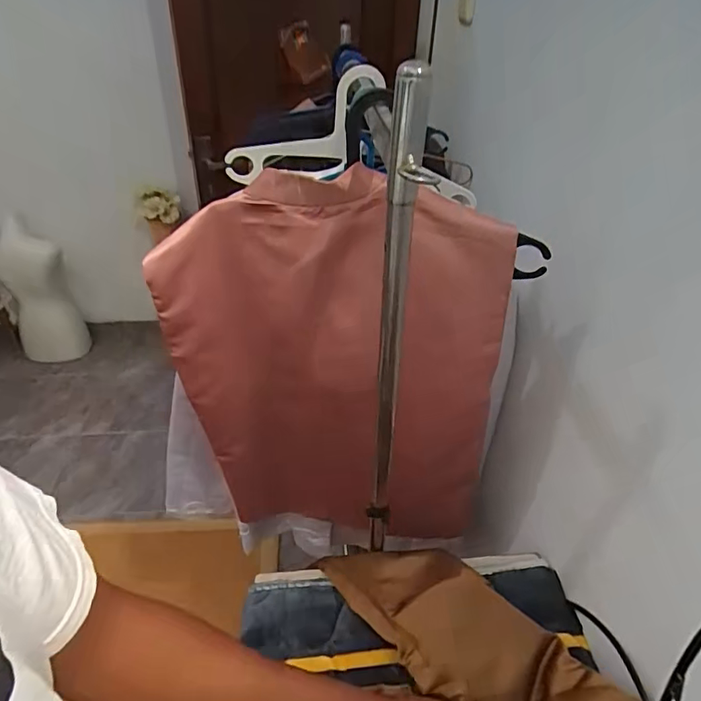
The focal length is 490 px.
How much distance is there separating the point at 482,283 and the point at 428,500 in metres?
0.377

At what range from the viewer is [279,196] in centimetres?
55.2

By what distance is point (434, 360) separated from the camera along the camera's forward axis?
635 mm

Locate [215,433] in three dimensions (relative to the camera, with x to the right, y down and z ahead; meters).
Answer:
(-0.211, 0.130, 0.764)

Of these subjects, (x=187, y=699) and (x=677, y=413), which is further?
(x=677, y=413)

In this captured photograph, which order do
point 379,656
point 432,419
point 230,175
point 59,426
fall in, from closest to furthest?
point 379,656 → point 432,419 → point 230,175 → point 59,426

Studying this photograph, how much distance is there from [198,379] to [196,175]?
1.926 m

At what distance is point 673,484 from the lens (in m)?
0.758

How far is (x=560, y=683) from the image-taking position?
502mm

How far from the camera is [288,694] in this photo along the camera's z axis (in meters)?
0.411

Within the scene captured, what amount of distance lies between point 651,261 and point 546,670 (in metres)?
0.499

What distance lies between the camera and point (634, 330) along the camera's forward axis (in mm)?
681

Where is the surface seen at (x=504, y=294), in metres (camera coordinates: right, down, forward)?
(0.174, -0.063, 0.551)

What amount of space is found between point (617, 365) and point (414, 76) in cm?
56.1

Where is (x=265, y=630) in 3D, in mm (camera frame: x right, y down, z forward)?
(-104, 342, 598)

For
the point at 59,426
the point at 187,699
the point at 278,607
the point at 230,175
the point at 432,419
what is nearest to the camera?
the point at 187,699

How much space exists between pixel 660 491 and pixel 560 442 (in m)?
0.168

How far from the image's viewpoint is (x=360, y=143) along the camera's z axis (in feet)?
1.964

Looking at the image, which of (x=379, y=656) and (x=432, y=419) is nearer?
(x=379, y=656)

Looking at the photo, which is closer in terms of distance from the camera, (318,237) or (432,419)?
(318,237)

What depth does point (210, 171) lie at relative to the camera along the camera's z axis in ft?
6.891

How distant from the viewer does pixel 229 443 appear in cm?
77.6

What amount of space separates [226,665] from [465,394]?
0.404 metres
